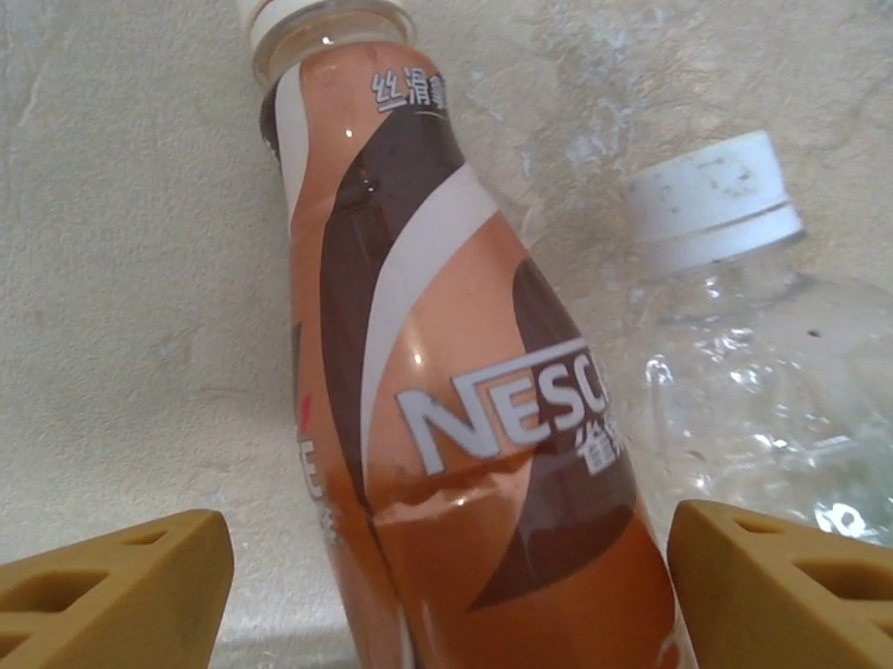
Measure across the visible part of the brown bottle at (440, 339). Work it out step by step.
True span ≈ 4.5 cm
Endpoints: (294, 383), (561, 304)
Apparent span = √((561 - 294)² + (383 - 304)²) = 278 px
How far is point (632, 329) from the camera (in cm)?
14.5
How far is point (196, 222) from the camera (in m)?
0.122
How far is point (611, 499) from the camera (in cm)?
8.1
